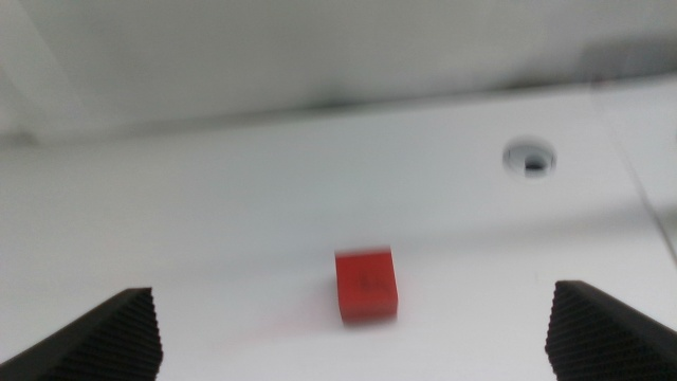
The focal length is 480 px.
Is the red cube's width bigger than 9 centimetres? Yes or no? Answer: No.
